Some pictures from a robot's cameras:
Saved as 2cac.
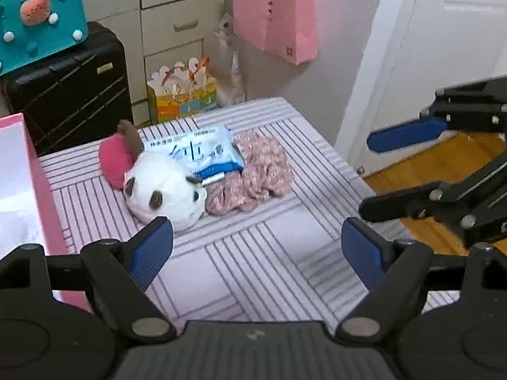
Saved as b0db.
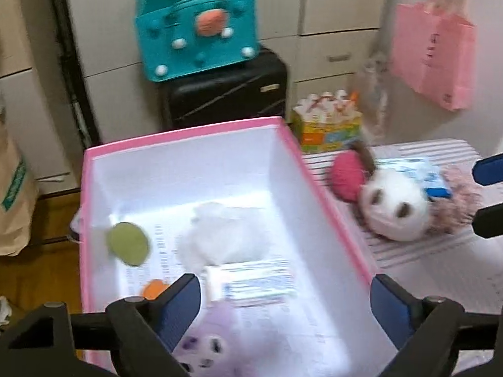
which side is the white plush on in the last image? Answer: right
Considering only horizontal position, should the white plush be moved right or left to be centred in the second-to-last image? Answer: right
